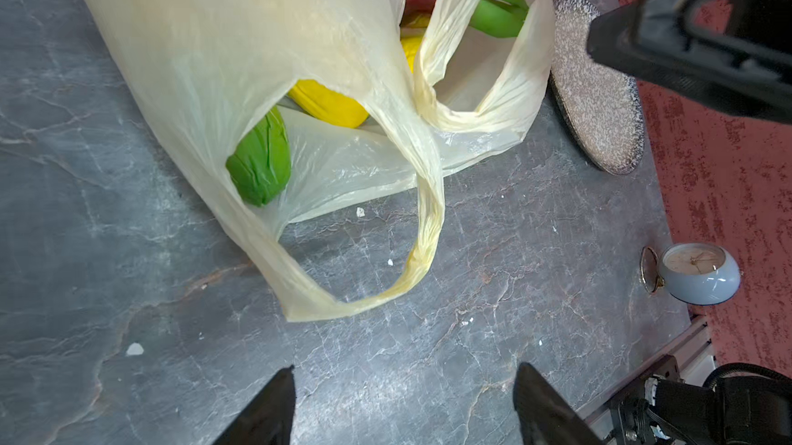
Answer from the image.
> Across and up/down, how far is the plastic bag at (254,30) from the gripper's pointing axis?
left by 6.1 cm, up by 9.1 cm
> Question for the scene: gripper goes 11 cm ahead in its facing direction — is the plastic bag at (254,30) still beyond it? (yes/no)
no
